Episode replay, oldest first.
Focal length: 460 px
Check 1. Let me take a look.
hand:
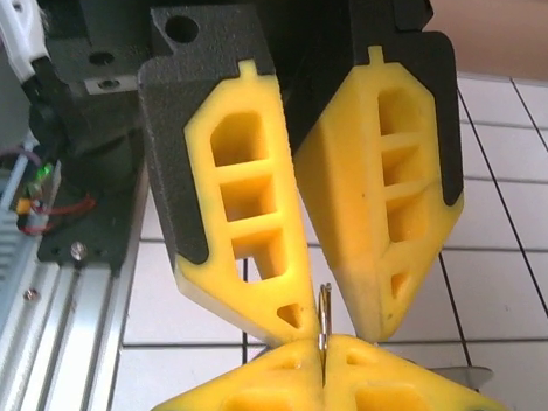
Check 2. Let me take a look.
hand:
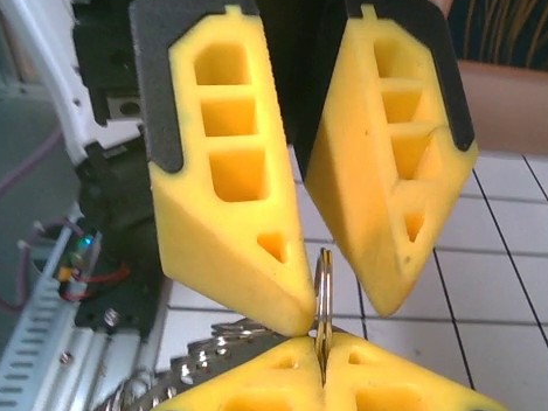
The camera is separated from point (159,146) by 8.5 cm.
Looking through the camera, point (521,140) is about 76.5 cm away.
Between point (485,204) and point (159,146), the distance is 61.8 cm.
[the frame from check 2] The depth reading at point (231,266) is 8.7 cm.
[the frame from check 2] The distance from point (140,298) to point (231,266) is 40.5 cm.
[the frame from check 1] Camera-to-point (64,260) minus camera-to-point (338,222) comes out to 29.8 cm.
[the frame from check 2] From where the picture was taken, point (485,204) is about 61.8 cm away.
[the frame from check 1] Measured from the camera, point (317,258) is 44.7 cm away.
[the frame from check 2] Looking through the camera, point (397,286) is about 8.9 cm away.
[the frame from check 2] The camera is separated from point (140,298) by 46.4 cm.
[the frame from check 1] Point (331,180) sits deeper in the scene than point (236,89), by 2.7 cm.
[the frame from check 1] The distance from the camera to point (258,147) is 9.6 cm.
